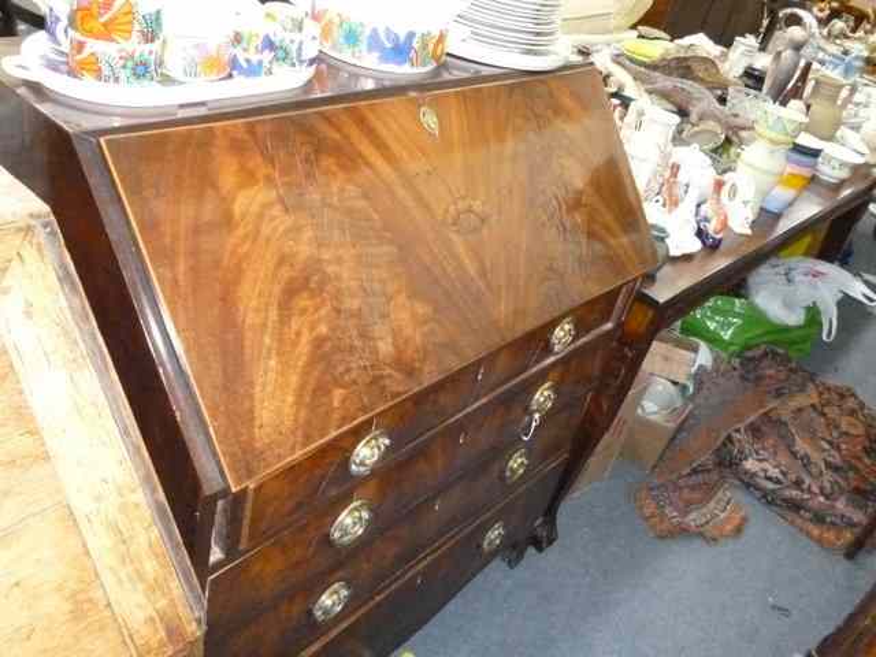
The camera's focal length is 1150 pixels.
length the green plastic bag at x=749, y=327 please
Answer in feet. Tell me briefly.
My estimate is 1.3 feet.
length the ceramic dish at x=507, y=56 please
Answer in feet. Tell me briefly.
My estimate is 0.7 feet.
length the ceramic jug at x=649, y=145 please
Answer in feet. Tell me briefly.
My estimate is 0.6 feet.
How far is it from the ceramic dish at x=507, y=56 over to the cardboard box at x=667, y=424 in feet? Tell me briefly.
4.0 feet
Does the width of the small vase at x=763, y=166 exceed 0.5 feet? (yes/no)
no
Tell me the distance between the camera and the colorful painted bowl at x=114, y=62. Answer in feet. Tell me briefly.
About 5.1 feet.
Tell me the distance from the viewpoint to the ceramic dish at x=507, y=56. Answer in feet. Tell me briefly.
Estimated at 6.4 feet.
